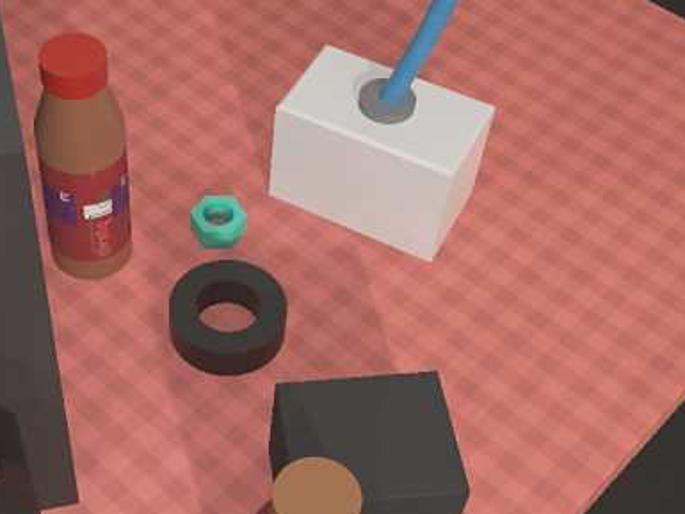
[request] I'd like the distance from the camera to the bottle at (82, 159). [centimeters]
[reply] 52.0
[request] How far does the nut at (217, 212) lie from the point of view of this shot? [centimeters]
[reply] 61.7
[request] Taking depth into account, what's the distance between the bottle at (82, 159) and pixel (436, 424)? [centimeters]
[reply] 19.7
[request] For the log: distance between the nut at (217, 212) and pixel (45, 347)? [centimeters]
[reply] 21.7
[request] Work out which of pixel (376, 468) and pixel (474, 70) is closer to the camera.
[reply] pixel (376, 468)
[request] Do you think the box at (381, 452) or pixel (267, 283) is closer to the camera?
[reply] box at (381, 452)
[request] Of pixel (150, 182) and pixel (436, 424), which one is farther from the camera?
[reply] pixel (150, 182)
